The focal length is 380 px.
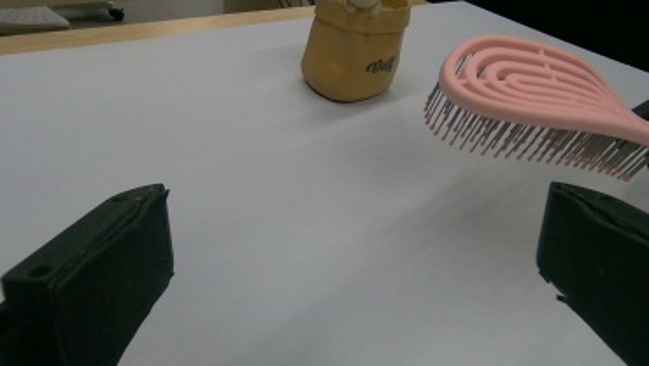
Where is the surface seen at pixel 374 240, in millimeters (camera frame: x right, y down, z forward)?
(27, 31, 209)

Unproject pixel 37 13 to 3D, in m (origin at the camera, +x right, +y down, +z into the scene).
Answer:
(-1.211, -0.719, 1.531)

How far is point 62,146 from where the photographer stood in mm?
226

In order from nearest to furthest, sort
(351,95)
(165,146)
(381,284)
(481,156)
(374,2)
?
(381,284) → (165,146) → (374,2) → (481,156) → (351,95)

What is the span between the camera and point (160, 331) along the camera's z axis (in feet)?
0.499

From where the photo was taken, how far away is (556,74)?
0.191 m

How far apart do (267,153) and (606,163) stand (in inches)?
7.26

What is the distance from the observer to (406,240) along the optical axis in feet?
0.696

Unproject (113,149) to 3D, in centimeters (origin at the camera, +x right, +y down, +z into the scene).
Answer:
(-13.2, -2.1, 23.1)

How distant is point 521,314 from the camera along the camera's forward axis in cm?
18.7

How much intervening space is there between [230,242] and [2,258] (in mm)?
100

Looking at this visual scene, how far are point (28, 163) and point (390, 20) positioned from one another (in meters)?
0.258

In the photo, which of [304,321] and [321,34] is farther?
[321,34]

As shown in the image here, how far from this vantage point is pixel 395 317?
175 millimetres

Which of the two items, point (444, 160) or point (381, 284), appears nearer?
point (381, 284)

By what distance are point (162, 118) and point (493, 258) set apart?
0.232 meters

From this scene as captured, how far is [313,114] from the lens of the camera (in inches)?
11.78

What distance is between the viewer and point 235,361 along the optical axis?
14.8 cm

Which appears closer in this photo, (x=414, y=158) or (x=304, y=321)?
(x=304, y=321)

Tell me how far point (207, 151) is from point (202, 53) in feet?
0.516

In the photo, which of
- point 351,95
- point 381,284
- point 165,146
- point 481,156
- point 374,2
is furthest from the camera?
point 351,95

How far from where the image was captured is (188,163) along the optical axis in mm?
232

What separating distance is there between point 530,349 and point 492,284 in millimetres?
34
